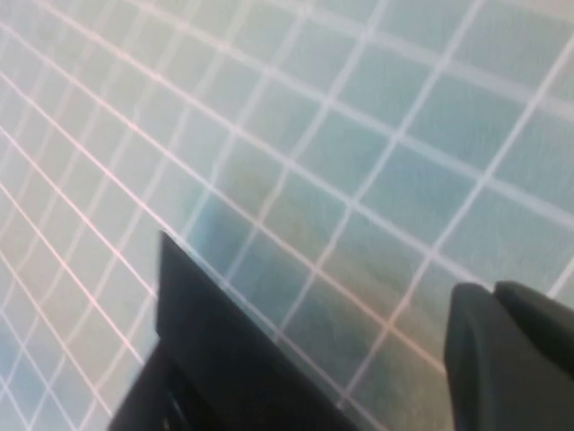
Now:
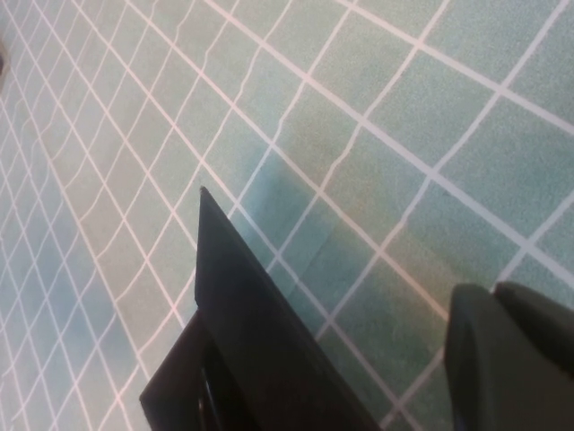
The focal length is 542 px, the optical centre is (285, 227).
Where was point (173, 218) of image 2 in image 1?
[118, 259]
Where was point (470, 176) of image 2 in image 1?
[381, 203]
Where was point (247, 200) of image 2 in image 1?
[192, 237]
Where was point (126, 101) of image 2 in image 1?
[55, 152]
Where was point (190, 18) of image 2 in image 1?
[116, 75]
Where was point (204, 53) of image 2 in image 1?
[134, 107]
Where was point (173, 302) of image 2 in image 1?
[125, 336]
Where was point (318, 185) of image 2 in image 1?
[257, 219]
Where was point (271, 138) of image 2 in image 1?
[208, 181]
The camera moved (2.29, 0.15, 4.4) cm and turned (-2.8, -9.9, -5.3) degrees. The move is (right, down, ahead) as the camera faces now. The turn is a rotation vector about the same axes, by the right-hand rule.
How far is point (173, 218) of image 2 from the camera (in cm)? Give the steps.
In image 1: (118, 259)
Lens distortion: small
With the camera's turn undone = (118, 259) rotated by (2.8, 9.9, 5.3) degrees = (215, 221)
Parallax in x = 215 - 173 = 42 px
Pixels from centre = 215 - 285 = -70 px
Depth = (focal length × move right - pixels from centre × move ahead) / parallax = (542 × 2.29 - (-70) × 4.4) / 42 = (1241.18 - (-308)) / 42 = 1549.18 / 42 = 36.9 cm
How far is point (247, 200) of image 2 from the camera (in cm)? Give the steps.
In image 1: (192, 237)
Lens distortion: small
With the camera's turn undone = (192, 237) rotated by (2.8, 9.9, 5.3) degrees = (287, 206)
Parallax in x = 287 - 247 = 40 px
Pixels from centre = 287 - 285 = 2 px
Depth = (focal length × move right - pixels from centre × move ahead) / parallax = (542 × 2.29 - 2 × 4.4) / 40 = (1241.18 - 8.8) / 40 = 1232.38 / 40 = 30.8 cm
